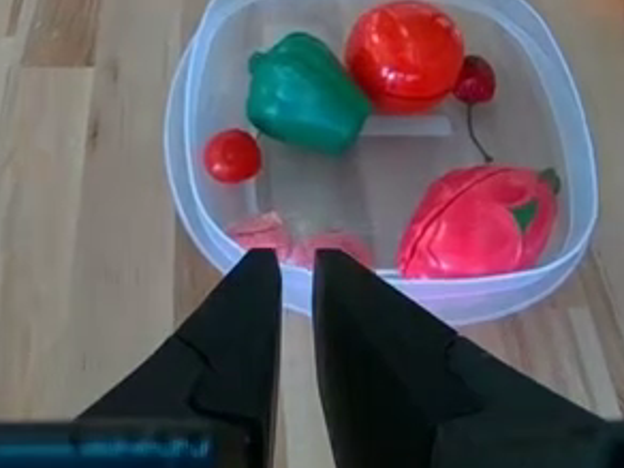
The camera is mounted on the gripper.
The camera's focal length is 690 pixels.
Measured in real life, the narrower of the red tomato at pixel (231, 157) and the green pepper at pixel (308, 105) is the red tomato.
The red tomato at pixel (231, 157) reaches the green pepper at pixel (308, 105) after moving, by the camera's directions, 3.4 cm to the right, 2.2 cm up and 1.2 cm back.
